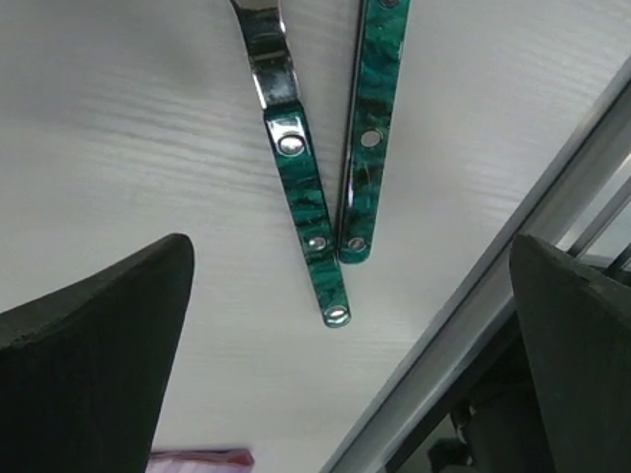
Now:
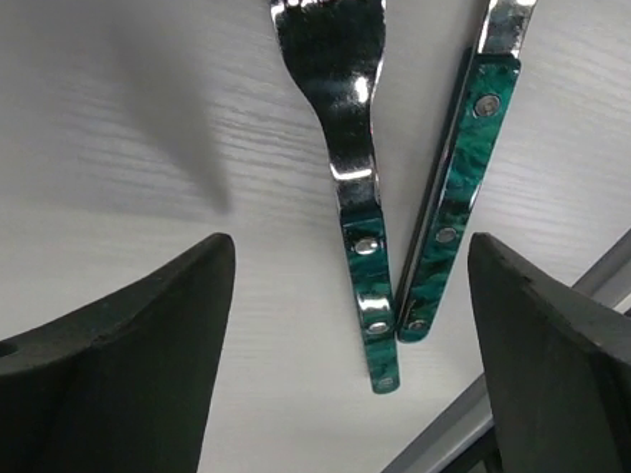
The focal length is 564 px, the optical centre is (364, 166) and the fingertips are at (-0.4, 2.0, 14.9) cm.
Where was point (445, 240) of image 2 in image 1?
[370, 144]
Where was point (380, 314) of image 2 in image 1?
[317, 228]
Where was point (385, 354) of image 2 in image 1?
[330, 278]
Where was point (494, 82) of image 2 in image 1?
out of view
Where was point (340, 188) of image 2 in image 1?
[259, 80]
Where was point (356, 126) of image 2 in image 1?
[267, 14]
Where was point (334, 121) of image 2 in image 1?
[248, 12]
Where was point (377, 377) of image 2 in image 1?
[326, 306]
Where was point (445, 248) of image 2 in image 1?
[372, 154]
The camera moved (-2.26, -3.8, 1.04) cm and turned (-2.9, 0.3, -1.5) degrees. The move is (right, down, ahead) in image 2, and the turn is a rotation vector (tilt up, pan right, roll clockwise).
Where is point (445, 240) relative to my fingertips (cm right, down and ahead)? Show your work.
Same point in image 1: (370, 144)
Lens distortion: small
Without the rotation = (370, 144) rotated by (2.9, -0.3, 1.5) degrees = (368, 115)
Parallax in y = 115 − 240 = -125 px
Pixels from centre = 115 − 166 = -51 px
Depth = (focal length × move down − pixels from centre × move ahead) ÷ parallax = (564 × (-3.8) − (-51) × 1.04) ÷ (-125) = (-2143.2 − (-53.04)) ÷ (-125) = -2090.16 ÷ (-125) = 16.7 cm
Right of the camera = (x − centre x) × depth ÷ focal length = (445 − 364) × 16.7 ÷ 564 = 2.4 cm
Down from the camera = (y − centre y) × depth ÷ focal length = (240 − 166) × 16.7 ÷ 564 = 2.2 cm
From the fingertips = (right, down, depth) − fingertips = (2.4, 2.2, 16.7) − (-0.4, 2.0, 14.9) = (2.8, 0.2, 1.8) cm
Would the fingertips close on that exact spot? maybe
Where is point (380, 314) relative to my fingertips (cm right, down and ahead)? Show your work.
Same point in image 1: (317, 228)
Lens distortion: small
Without the rotation = (317, 228) rotated by (2.9, -0.3, 1.5) degrees = (313, 198)
Parallax in y = 198 − 314 = -116 px
Pixels from centre = 198 − 166 = 32 px
Depth = (focal length × move down − pixels from centre × move ahead) ÷ parallax = (564 × (-3.8) − 32 × 1.04) ÷ (-116) = (-2143.2 − 33.28) ÷ (-116) = -2176.48 ÷ (-116) = 18.8 cm
Right of the camera = (x − centre x) × depth ÷ focal length = (380 − 364) × 18.8 ÷ 564 = 0.5 cm
Down from the camera = (y − centre y) × depth ÷ focal length = (314 − 166) × 18.8 ÷ 564 = 4.9 cm
From the fingertips = (right, down, depth) − fingertips = (0.5, 4.9, 18.8) − (-0.4, 2.0, 14.9) = (0.9, 2.9, 3.9) cm
Would the fingertips close on that exact spot? no
